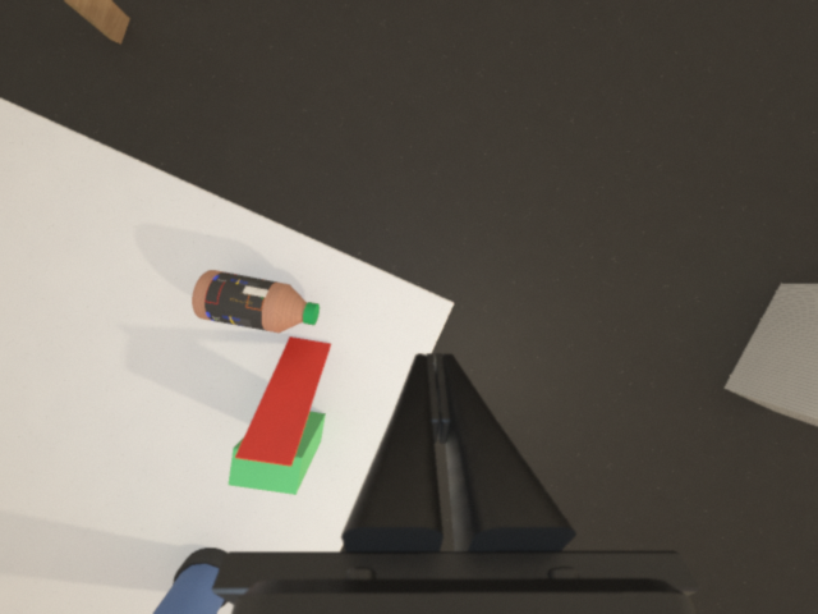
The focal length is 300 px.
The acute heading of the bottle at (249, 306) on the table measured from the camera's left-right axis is 11°.
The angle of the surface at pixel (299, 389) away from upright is 43°.
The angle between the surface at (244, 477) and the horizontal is 0°.
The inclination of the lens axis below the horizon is 84°.
